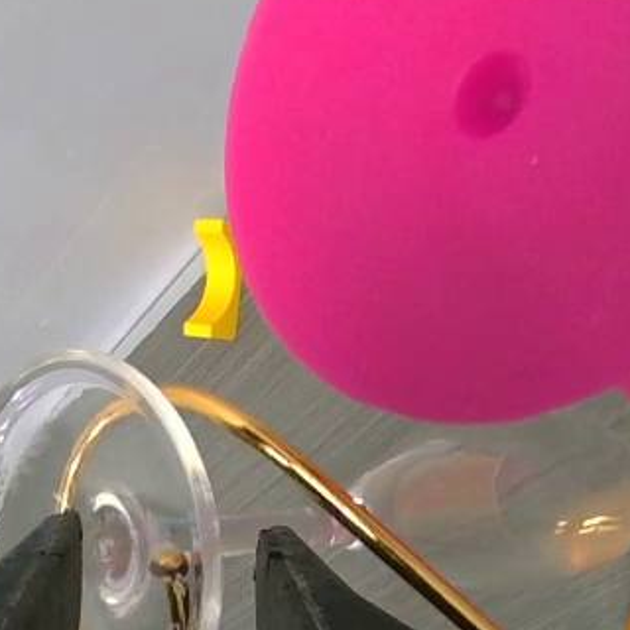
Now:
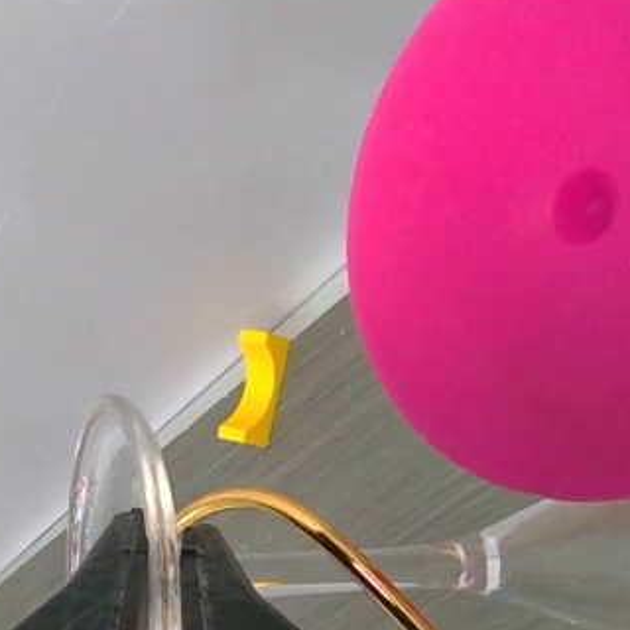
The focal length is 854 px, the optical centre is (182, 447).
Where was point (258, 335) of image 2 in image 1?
[214, 223]
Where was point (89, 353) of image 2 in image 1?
[38, 265]
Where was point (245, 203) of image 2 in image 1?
[180, 85]
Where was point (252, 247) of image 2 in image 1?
[194, 132]
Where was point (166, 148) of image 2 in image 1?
[87, 31]
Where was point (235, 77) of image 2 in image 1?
out of view
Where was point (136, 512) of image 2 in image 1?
moved
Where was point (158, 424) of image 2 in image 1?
[121, 332]
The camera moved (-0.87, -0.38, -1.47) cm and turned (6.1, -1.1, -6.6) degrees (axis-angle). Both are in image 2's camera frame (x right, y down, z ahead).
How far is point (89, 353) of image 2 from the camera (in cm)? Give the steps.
In image 1: (38, 265)
Lens distortion: small
Corrected for the turn = (38, 265) rotated by (-6.1, 1.1, 6.6) degrees = (73, 344)
Parallax in x = 73 − 89 = -16 px
Pixels from centre = 73 − 182 = -109 px
Depth = (focal length × move right − pixels from centre × move ahead) ÷ parallax = (854 × (-0.87) − (-109) × (-1.47)) ÷ (-16) = (-742.98 − 160.23) ÷ (-16) = -903.21 ÷ (-16) = 56.5 cm
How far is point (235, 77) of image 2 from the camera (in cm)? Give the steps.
In image 1: out of view, so can't triangulate
Estimated depth ≈ 42.2 cm
